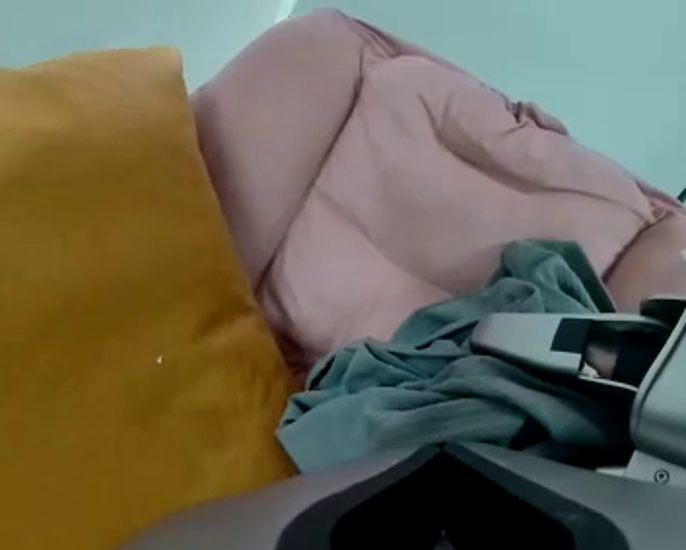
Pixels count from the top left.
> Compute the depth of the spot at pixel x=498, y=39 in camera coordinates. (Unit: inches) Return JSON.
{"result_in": 20.7}
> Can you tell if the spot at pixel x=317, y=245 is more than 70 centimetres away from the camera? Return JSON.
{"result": false}
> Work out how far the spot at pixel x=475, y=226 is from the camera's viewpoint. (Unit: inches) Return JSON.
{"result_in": 10.9}
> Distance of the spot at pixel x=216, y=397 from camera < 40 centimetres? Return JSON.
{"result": true}
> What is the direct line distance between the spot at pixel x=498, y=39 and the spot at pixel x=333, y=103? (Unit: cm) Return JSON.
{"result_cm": 53.1}
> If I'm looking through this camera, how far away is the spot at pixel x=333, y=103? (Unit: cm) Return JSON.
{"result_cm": 32.8}
